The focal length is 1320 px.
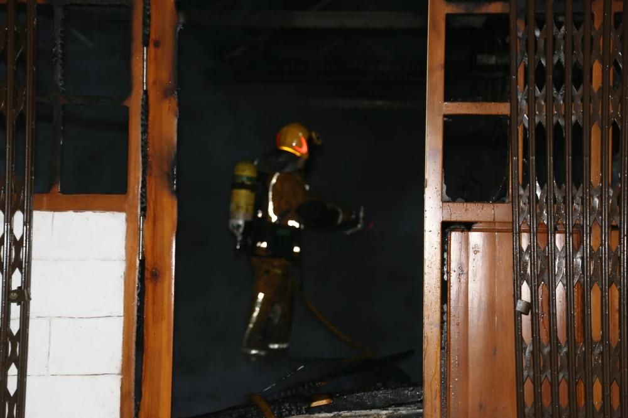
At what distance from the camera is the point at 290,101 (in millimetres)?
12766

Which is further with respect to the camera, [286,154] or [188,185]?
[188,185]

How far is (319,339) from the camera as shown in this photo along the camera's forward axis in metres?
12.9

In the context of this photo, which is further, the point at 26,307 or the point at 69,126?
the point at 69,126

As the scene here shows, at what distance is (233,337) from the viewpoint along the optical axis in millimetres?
12117

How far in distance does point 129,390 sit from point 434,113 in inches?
59.2

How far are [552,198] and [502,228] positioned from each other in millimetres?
240

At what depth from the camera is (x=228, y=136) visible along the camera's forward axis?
12242 millimetres

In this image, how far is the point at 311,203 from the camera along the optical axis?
9633mm

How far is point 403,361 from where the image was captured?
12.4 meters

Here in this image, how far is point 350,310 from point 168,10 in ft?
26.9

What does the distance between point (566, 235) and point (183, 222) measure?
757 cm

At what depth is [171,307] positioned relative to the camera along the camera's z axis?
16.2 feet

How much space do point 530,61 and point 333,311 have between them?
27.7ft

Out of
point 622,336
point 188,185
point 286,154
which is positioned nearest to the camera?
point 622,336

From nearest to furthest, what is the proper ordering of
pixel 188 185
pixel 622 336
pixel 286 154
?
pixel 622 336 → pixel 286 154 → pixel 188 185

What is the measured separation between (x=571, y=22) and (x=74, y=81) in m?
5.75

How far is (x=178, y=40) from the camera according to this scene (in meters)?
5.22

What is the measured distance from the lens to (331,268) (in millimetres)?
13164

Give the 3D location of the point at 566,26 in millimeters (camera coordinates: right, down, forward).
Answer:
(906, -654, 4734)

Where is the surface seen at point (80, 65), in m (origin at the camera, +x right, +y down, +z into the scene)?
(-1.74, -1.07, 9.84)

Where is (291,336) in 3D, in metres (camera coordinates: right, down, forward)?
(-0.22, 1.24, 12.90)
